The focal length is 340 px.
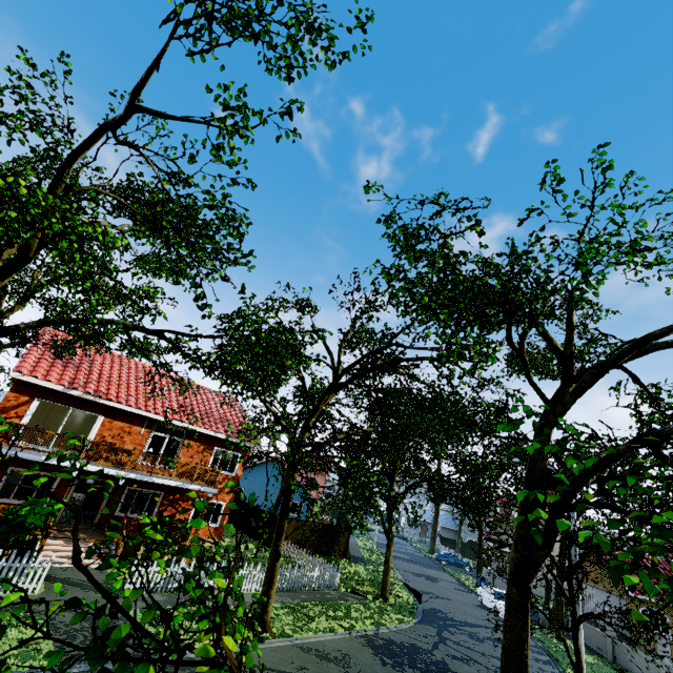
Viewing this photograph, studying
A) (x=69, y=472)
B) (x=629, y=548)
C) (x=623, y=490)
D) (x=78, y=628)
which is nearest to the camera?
(x=629, y=548)

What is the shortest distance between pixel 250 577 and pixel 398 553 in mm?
29547

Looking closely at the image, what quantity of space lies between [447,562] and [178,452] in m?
36.8

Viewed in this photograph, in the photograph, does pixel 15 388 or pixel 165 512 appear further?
pixel 165 512

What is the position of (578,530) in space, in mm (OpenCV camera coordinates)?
(7828, 6266, 10867)

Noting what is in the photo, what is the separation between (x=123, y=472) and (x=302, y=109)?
657 inches

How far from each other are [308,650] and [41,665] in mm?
8235

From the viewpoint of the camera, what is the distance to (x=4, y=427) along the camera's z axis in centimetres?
174

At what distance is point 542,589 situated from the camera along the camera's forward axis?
114ft

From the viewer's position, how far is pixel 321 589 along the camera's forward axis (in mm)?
19172

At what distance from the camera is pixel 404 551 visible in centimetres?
4447

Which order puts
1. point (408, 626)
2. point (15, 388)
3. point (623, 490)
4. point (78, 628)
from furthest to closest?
point (408, 626) > point (15, 388) > point (78, 628) > point (623, 490)

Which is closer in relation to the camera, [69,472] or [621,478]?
[69,472]

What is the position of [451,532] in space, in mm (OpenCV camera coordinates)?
(21440, 36517, 62656)

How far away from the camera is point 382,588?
822 inches

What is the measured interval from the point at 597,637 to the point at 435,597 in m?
9.87

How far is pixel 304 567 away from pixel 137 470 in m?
13.2

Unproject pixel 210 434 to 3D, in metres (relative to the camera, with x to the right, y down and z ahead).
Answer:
(-7.85, 6.14, 21.02)

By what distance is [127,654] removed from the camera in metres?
1.25

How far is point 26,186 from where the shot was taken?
17.9ft

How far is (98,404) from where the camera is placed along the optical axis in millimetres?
17609

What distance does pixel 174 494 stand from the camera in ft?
63.9

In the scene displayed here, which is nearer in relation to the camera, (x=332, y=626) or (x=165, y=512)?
(x=332, y=626)
